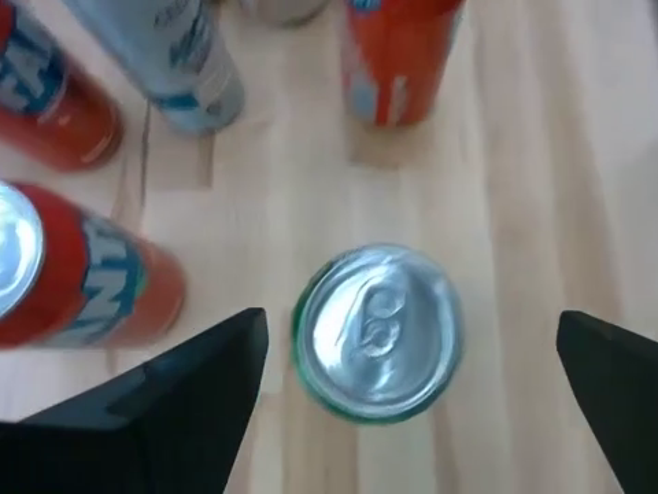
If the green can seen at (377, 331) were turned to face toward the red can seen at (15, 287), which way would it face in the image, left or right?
left
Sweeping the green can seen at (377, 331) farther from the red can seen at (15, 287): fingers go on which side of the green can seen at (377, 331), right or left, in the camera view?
left
